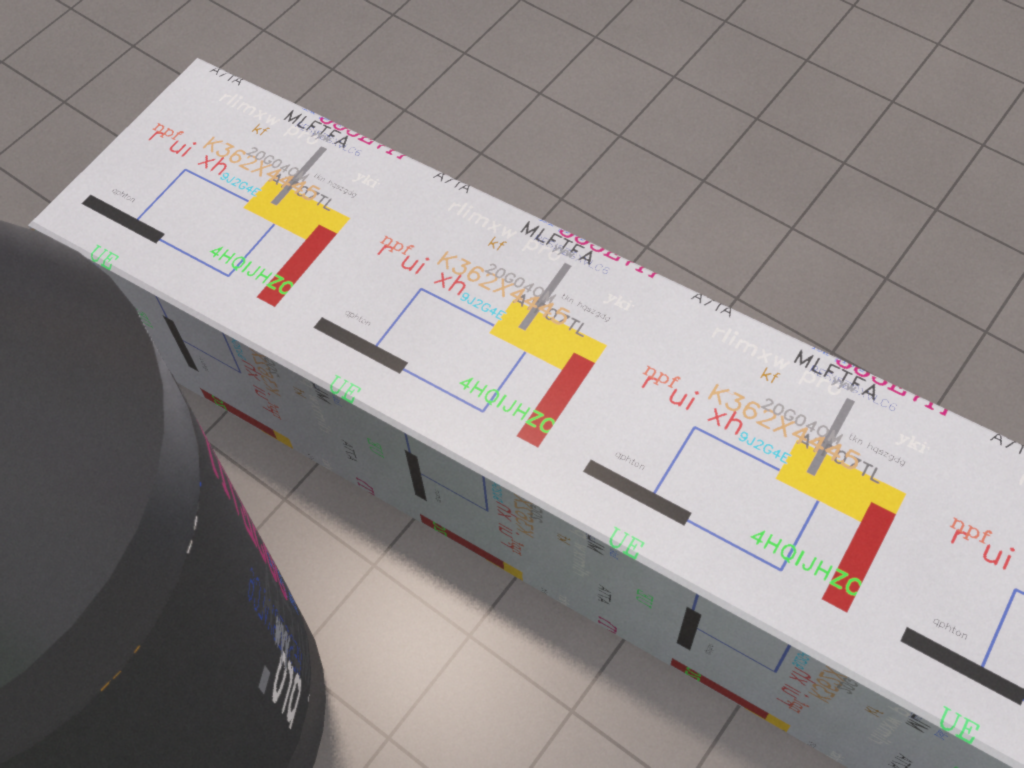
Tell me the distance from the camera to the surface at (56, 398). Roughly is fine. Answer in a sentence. That's 11 cm.
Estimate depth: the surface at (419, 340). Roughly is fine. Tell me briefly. 20 cm from the camera.
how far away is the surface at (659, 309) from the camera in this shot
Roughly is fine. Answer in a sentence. It's 20 cm away.
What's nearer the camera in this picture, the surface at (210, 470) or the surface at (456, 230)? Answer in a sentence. The surface at (210, 470) is closer.
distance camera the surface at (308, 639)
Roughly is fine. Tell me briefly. Maybe 20 cm.
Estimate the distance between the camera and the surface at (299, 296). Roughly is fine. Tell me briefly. Approximately 20 cm.
